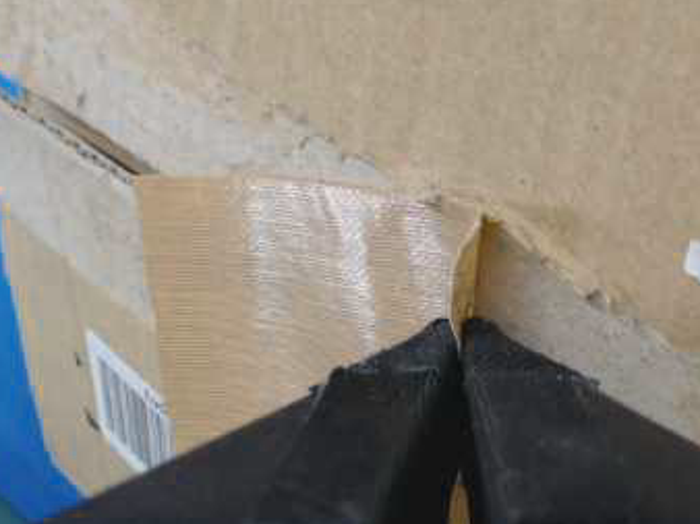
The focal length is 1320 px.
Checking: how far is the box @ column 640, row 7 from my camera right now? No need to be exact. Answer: It's about 5 inches away.
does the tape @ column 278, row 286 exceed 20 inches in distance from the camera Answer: no
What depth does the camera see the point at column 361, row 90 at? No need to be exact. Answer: Looks like 6 inches.
